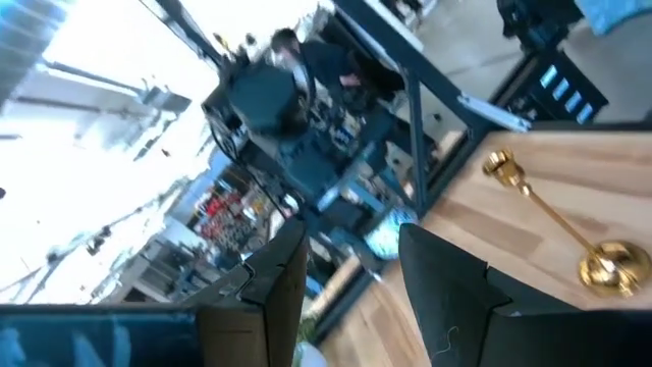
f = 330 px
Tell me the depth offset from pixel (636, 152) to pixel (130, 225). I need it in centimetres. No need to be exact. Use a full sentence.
Pixel (130, 225) is more remote from the camera than pixel (636, 152) by 423 cm.
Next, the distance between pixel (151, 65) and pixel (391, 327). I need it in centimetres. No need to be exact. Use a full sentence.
Pixel (391, 327) lies at a distance from pixel (151, 65) of about 434 cm.
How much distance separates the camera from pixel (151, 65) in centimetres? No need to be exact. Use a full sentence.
Pixel (151, 65) lies at roughly 391 cm from the camera.
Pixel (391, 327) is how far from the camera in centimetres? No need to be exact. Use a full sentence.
The camera depth at pixel (391, 327) is 61 cm.
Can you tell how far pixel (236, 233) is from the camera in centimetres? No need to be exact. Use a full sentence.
Pixel (236, 233) has a depth from the camera of 472 cm.
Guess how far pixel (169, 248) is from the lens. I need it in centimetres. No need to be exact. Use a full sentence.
Pixel (169, 248) lies at roughly 470 cm from the camera.
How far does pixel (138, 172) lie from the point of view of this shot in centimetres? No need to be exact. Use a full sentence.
The distance from the camera to pixel (138, 172) is 458 cm.
